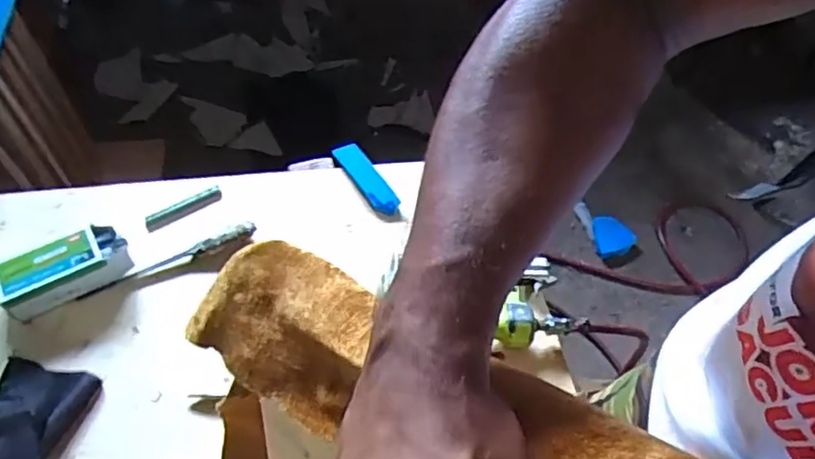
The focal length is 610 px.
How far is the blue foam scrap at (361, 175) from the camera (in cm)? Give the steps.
Opposite edges: (341, 145), (395, 215)
Real size: about 13.2 cm
Apparent size = sqrt((395 - 341)^2 + (215 - 145)^2) = 88 px
Depth = focal length * real size / apparent size = 610 * 13.2 / 88 = 91.5 cm
